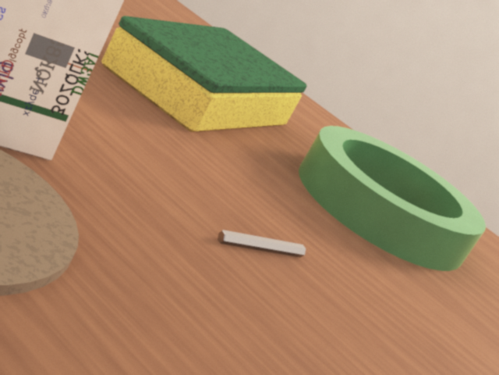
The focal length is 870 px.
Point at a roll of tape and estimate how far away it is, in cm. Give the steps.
Location: (386, 209)
Edge pixels: (310, 148), (470, 250)
Size in pixels = √((470 - 310)² + (250 - 148)²) = 190 px
True size ≈ 10.0 cm
Distance from the camera = focal length · true size / size in pixels = 870 · 10.0 / 190 = 45.8 cm
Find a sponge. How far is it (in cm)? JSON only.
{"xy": [202, 75], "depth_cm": 44.1}
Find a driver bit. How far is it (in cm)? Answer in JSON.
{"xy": [260, 244], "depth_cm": 36.4}
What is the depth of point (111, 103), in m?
0.432
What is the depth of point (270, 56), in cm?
342.6
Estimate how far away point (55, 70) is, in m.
0.325
